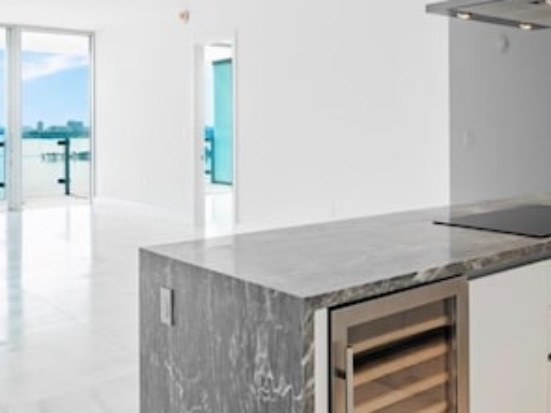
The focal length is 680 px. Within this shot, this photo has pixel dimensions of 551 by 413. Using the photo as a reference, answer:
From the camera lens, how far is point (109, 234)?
7597mm

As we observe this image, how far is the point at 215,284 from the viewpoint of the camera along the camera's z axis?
6.30ft

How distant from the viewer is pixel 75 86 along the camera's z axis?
10374mm

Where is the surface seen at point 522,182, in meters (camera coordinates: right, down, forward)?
(2.18, -0.22, 5.92)

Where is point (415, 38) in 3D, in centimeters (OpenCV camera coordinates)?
(113, -135, 529)

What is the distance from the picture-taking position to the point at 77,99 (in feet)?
34.1

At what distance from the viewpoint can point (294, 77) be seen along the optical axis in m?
6.56

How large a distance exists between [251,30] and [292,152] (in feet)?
4.80

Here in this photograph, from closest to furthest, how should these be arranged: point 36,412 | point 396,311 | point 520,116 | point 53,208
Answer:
point 396,311 < point 36,412 < point 520,116 < point 53,208

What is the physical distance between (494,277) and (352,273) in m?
0.55

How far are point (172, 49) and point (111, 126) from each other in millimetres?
1979

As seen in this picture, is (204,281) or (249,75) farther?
(249,75)

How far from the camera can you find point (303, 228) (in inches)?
104

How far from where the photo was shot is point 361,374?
1.83 metres

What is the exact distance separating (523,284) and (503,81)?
12.4 ft

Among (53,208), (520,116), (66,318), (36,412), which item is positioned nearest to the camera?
(36,412)

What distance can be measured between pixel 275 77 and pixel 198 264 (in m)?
5.01

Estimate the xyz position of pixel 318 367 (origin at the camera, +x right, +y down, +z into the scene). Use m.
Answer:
(0.10, 0.38, 1.68)

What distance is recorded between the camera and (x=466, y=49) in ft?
16.9

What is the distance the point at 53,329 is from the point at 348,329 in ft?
9.45

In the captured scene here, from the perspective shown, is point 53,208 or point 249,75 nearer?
point 249,75

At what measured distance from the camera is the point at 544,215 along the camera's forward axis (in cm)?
291

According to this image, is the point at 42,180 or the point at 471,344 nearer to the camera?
the point at 471,344
